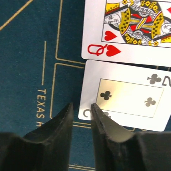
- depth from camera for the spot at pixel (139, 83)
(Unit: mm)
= 140
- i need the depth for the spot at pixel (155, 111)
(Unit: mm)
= 150
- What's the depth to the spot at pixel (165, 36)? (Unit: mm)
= 124
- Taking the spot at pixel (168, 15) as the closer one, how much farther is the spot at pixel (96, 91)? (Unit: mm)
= 27
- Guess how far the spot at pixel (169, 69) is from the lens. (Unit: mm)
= 135
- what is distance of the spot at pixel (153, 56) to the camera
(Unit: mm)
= 130
